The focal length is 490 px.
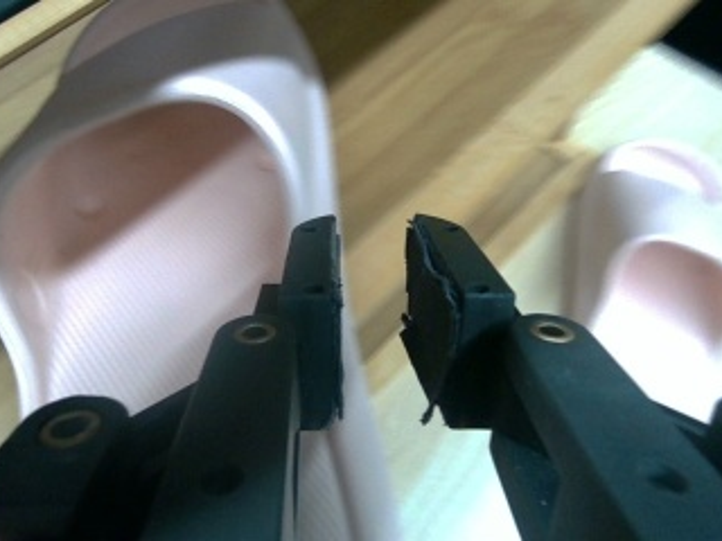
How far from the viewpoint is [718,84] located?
455mm

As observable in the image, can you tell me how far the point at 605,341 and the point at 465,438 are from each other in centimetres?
11.1

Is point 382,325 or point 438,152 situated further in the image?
point 438,152

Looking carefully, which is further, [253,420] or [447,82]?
[447,82]

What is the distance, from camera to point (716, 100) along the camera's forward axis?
0.447m

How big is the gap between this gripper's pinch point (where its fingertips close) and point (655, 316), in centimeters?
30.0

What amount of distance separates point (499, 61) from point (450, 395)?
1.440 ft

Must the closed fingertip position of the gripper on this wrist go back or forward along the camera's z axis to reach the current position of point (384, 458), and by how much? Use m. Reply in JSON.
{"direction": "forward", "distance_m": 0.216}

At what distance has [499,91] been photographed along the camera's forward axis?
1.456 feet

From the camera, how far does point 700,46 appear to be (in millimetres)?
503

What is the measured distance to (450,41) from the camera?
1.526 ft

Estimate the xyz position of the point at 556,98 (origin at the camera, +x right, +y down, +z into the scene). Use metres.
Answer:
(0.173, -0.154, 0.442)

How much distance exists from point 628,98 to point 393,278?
0.920 feet

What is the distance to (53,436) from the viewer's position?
0.059m

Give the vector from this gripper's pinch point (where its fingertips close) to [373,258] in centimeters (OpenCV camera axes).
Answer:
(0.9, -0.5, 27.2)

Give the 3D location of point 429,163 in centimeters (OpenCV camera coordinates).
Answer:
(5.7, -9.0, 41.4)

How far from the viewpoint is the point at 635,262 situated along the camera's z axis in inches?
13.49

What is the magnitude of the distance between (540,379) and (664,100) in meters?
0.482

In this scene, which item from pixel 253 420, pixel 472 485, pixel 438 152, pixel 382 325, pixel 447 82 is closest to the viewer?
pixel 253 420

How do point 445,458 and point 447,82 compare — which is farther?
point 447,82

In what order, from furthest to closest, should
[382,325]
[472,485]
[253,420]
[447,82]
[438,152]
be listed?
[447,82] → [438,152] → [382,325] → [472,485] → [253,420]

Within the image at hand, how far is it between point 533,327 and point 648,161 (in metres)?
0.364

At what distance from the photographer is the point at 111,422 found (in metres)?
0.062

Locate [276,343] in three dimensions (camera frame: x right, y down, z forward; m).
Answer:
(-0.013, 0.011, 0.076)

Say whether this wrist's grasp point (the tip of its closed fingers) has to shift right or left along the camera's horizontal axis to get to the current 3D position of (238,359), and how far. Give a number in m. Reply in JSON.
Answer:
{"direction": "left", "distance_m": 0.018}

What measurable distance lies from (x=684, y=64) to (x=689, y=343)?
292mm

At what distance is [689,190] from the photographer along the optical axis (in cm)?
33.7
